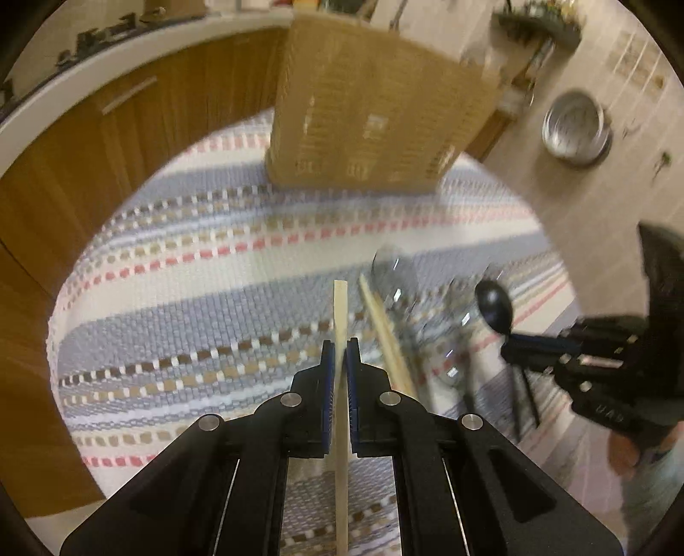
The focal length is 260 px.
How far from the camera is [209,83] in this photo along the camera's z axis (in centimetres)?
47.4

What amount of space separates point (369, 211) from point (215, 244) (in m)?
0.133

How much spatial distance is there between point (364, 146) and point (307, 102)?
0.205 ft

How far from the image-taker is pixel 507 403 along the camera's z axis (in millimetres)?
176

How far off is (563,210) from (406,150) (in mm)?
725

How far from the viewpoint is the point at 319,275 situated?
184mm

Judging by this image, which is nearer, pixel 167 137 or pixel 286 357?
pixel 286 357

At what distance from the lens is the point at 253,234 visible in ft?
0.602

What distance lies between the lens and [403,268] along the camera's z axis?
0.210 meters

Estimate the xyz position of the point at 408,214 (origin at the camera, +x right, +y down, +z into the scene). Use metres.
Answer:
(0.064, -0.062, 0.244)

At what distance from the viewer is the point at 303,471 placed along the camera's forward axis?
119 mm

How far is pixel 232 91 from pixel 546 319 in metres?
0.944

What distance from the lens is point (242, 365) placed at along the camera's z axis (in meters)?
0.140

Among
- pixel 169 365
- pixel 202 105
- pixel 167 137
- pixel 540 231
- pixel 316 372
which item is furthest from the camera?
pixel 202 105

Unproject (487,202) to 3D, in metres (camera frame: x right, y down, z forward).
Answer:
(0.200, -0.105, 0.313)

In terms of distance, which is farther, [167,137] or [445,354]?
[167,137]

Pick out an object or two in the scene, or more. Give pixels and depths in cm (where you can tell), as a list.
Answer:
- pale wooden chopstick [339, 308]: 13.8 cm
- striped woven mat [192, 265]: 15.8 cm
- metal bowl [575, 127]

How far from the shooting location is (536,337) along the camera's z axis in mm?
145
